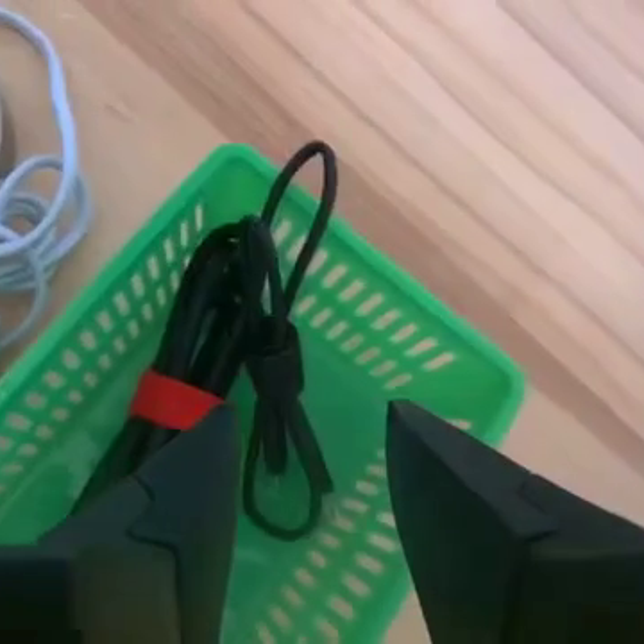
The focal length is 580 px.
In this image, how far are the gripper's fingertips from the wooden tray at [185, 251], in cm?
not visible

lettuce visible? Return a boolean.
false

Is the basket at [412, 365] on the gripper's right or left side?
right

